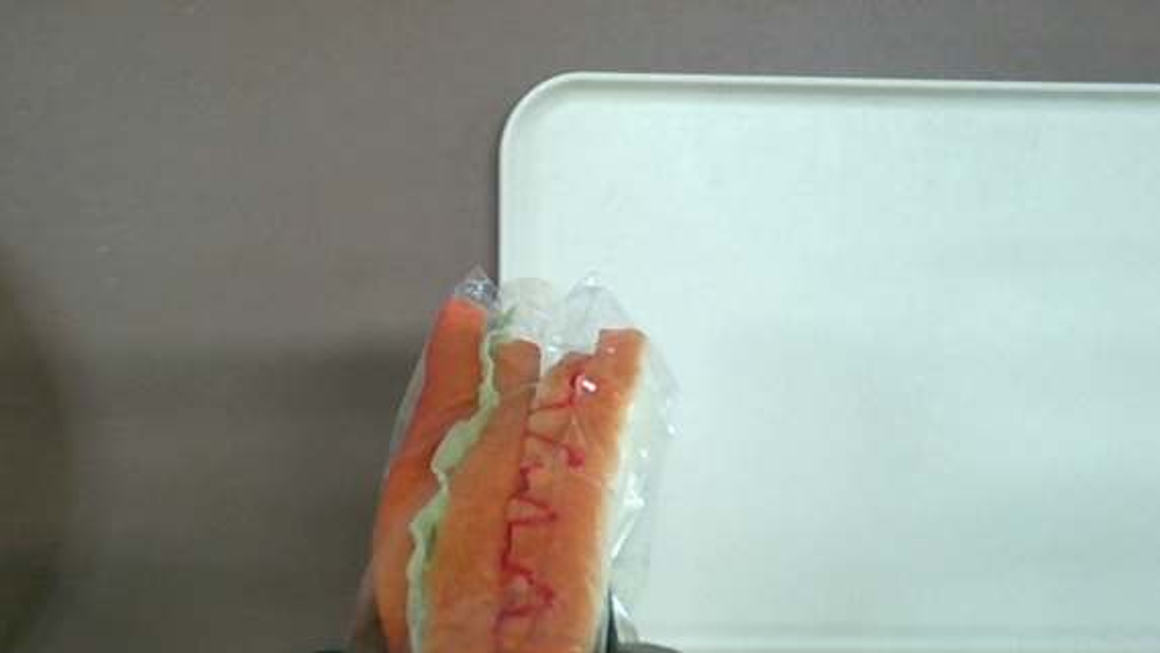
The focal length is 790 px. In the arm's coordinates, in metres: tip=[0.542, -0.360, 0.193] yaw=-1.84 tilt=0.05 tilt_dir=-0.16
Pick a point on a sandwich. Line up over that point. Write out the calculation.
Sandwich: pixel (504, 549)
Spot straight below the gripper: (499, 606)
Error right in the picture ≈ 0.004 m
Error up in the picture ≈ 0.026 m
Picture right, in the arm's axes = (cos(yaw), sin(yaw)) = (cos(-1.84), sin(-1.84)) = (-0.266, -0.964)
Picture up, in the arm's axes = (-sin(yaw), cos(yaw)) = (0.964, -0.266)
Move = error right × picture right + error up × picture up = 0.004 × (-0.266, -0.964) + 0.026 × (0.964, -0.266) = (0.024, -0.011) m
Target = tip + move = (0.542, -0.360) + (0.024, -0.011) = (0.566, -0.371) m
Length of the move = √(0.024² + (-0.011)²) = 0.026 m
Lined up before moving (within 0.02 m)? 0.026 ≥ 0.02, so no
